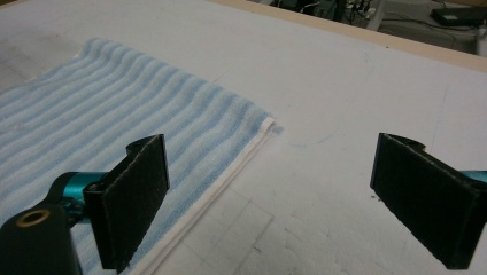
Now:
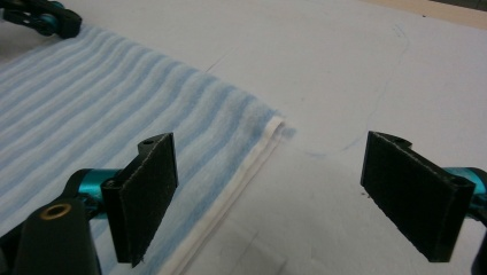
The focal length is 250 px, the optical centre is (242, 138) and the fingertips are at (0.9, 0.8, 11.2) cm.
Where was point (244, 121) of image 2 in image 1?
[245, 121]
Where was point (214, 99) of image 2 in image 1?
[221, 104]
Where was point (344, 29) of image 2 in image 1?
[323, 54]
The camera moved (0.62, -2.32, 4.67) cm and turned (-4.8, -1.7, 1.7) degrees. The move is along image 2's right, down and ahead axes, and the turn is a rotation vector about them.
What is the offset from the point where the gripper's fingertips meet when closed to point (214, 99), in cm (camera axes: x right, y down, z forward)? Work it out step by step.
Same point in image 1: (221, 104)
Lens distortion: small
With the camera's turn undone = (221, 104) rotated by (4.8, 1.7, -1.7) degrees = (227, 83)
Parallax in y = 83 - 99 = -16 px
Pixels from centre = 83 - 138 = -55 px
Depth = (focal length * move down - pixels from centre * move ahead) / parallax = (250 * (-2.32) - (-55) * 4.67) / (-16) = (-580 - (-256.85)) / (-16) = -323.15 / (-16) = 20.2 cm
Right of the camera = (x - centre x) * depth / focal length = (214 - 242) * 20.2 / 250 = -2.3 cm
Down from the camera = (y - centre y) * depth / focal length = (99 - 138) * 20.2 / 250 = -3.2 cm
From the fingertips = (right, down, depth) - fingertips = (-2.3, -3.2, 20.2) - (0.9, 0.8, 11.2) = (-3.2, -4.0, 9.0) cm
Would the fingertips close on that exact spot? no
